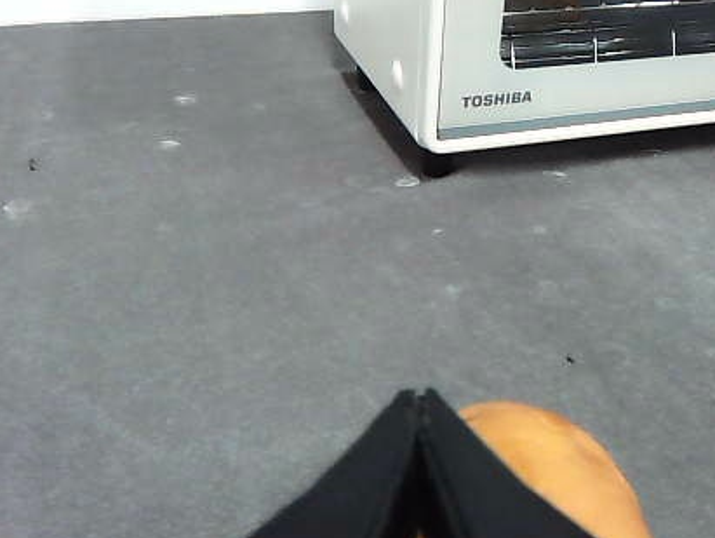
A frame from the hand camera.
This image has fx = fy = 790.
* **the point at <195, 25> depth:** 0.710 meters
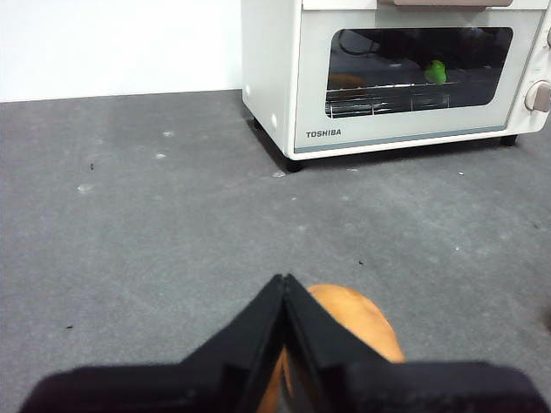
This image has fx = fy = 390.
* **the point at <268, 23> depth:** 0.429 meters
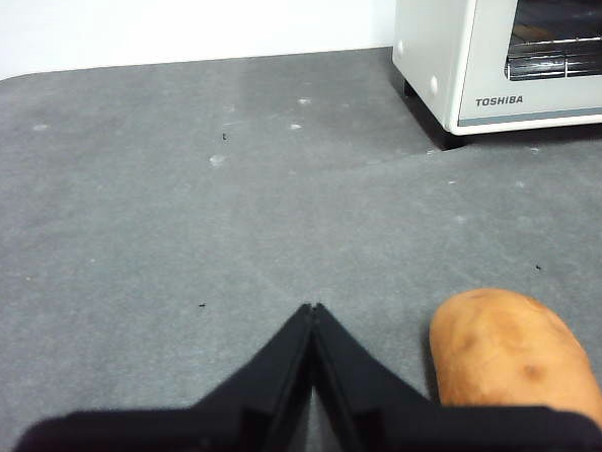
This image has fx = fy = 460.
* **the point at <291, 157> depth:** 0.450 meters
